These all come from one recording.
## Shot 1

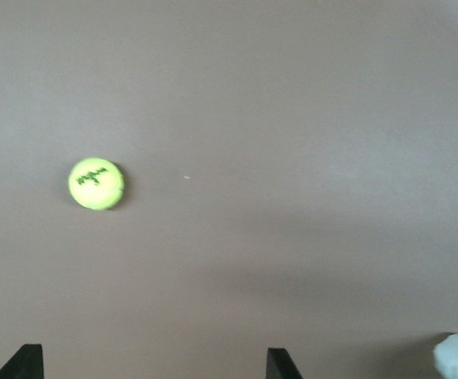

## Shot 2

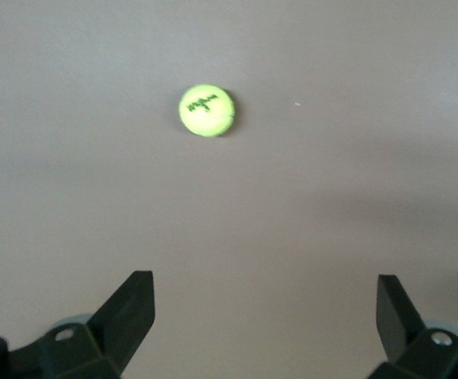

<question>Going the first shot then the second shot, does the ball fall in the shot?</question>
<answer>no</answer>
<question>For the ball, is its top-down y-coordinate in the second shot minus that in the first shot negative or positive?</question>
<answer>negative</answer>
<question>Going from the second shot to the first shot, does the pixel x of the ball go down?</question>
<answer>yes</answer>
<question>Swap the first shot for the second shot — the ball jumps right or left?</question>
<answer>right</answer>
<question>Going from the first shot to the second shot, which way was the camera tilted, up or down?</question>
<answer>down</answer>
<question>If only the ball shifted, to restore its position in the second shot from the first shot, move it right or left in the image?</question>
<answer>right</answer>
